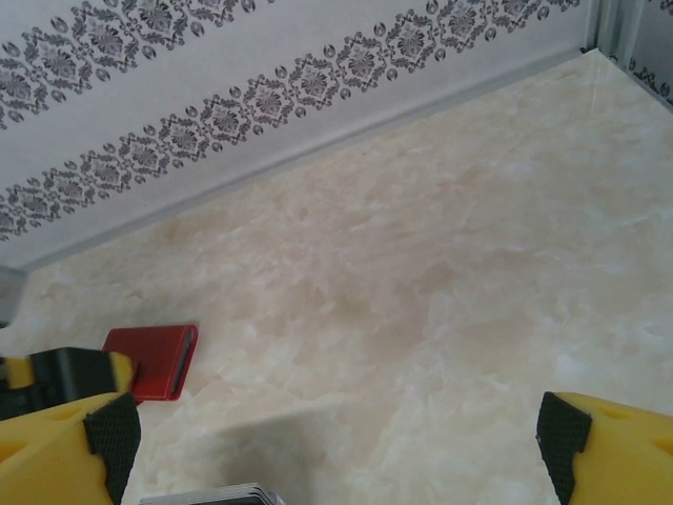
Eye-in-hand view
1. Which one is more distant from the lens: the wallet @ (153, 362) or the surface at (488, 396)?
wallet @ (153, 362)
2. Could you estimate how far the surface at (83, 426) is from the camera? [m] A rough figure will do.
0.08
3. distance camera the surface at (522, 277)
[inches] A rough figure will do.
13
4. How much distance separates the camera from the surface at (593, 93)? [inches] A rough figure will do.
17
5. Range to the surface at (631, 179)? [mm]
359
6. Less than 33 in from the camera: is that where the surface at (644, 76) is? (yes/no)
Yes
